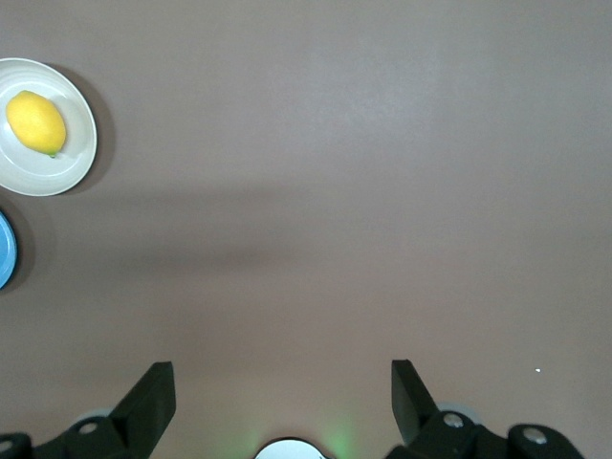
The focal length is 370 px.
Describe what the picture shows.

A yellow lemon sits on a white plate on a plain greyish surface, with part of a round blue object at the left edge, two black gripper fingers at the bottom, and part of a rounded white object between them.

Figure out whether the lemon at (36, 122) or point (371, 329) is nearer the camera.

Pretty sure it's the lemon at (36, 122).

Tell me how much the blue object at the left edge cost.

I can't tell what the blue object cost from the photo.

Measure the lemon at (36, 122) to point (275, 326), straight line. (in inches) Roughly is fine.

Somewhere around 18 inches.

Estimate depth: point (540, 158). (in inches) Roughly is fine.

Somewhere near 23 inches.

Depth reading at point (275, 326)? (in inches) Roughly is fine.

Close to 25 inches.

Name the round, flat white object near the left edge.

It is a white plate.

